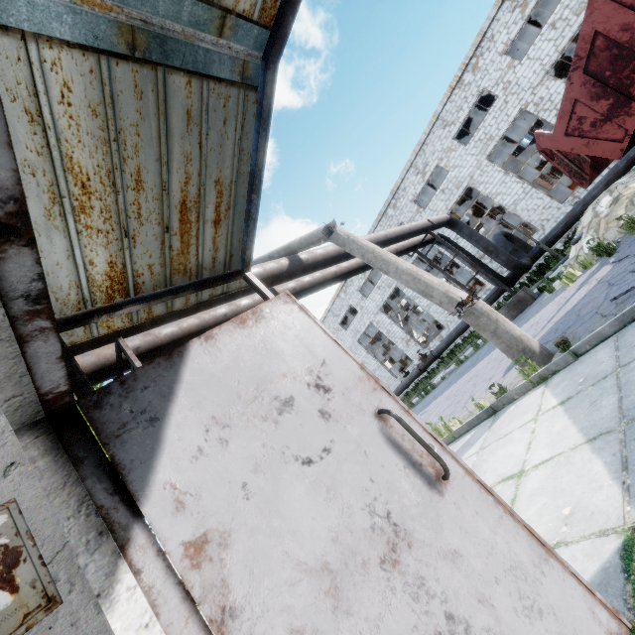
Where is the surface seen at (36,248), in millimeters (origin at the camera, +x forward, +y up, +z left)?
(812, 176, 719)

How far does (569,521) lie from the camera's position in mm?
2158

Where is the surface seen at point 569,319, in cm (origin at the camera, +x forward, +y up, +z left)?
(603, -5, -477)

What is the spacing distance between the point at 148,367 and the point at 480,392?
24.4ft

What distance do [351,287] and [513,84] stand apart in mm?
17346

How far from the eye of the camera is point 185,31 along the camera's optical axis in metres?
1.58

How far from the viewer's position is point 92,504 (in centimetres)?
116

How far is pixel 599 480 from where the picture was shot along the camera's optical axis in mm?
2223

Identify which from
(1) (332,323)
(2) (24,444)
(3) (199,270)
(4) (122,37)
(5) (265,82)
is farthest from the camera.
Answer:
(1) (332,323)

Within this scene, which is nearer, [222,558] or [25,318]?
[25,318]

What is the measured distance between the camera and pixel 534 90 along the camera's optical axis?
56.6ft

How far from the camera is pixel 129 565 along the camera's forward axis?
106cm

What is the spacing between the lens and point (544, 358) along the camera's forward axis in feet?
16.1

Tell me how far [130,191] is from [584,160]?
1044cm

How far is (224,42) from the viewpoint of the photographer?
1.73 meters

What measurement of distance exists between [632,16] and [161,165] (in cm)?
843

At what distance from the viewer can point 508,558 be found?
135 cm

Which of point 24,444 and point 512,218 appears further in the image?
point 512,218

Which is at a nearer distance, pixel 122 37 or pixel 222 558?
pixel 222 558

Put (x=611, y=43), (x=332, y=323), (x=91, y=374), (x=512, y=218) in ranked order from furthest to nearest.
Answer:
1. (x=512, y=218)
2. (x=332, y=323)
3. (x=611, y=43)
4. (x=91, y=374)

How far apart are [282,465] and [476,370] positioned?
33.1 ft

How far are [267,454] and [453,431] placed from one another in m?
5.40

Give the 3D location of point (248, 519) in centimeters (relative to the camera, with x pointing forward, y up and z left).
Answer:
(121, -77, 26)
